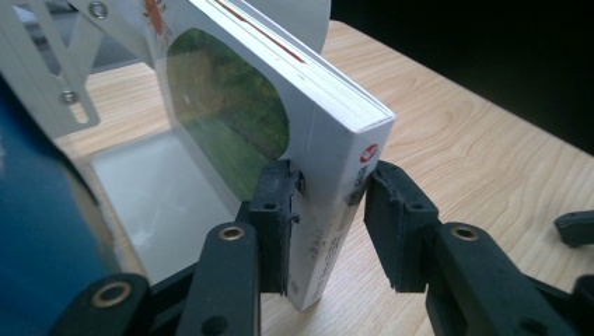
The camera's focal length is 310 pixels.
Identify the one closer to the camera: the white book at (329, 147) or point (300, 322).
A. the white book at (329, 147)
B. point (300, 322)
A. the white book at (329, 147)
